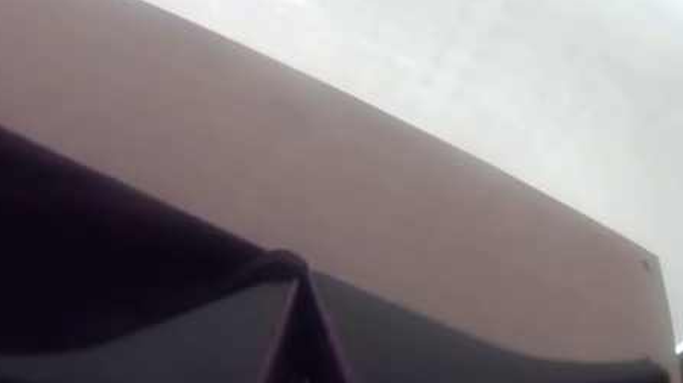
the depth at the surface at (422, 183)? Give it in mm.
312mm.
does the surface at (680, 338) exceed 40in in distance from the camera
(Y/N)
N.
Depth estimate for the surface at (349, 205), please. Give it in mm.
278mm.
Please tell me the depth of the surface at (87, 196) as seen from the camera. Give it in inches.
8.2in.
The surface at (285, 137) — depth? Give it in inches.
11.6in.
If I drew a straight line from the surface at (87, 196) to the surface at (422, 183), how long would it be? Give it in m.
0.189m.
